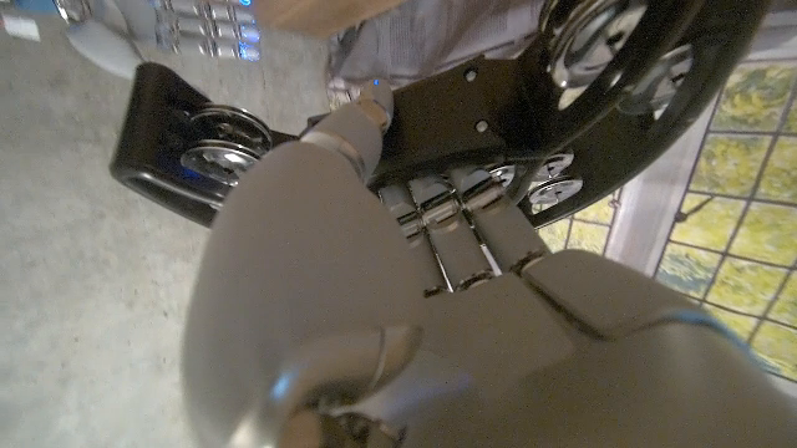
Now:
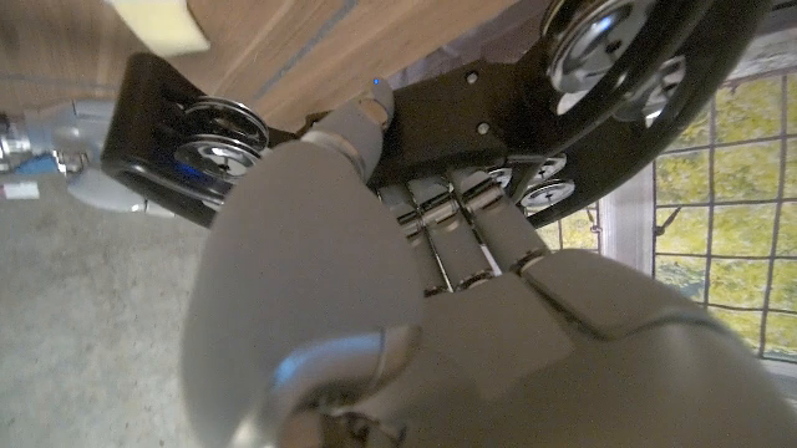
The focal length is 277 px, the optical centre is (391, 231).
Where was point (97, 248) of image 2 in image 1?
[76, 104]
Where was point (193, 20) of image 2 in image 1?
out of view
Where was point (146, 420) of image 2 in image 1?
[116, 283]
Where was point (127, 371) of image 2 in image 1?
[101, 235]
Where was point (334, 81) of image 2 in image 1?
out of view
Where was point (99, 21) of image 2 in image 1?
out of view
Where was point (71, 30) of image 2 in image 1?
out of view
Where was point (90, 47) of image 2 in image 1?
out of view
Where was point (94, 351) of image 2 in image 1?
[68, 207]
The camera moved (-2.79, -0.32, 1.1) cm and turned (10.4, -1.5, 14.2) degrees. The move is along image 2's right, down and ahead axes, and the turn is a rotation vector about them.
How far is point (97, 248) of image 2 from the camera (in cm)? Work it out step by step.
Same point in image 1: (76, 104)
Lens distortion: small, but non-square pixels can throw off triangulation
Depth by eye ≈ 63.2 cm
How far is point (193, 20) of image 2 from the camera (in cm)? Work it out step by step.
Same point in image 1: out of view, so can't triangulate
Depth by eye ≈ 35.9 cm
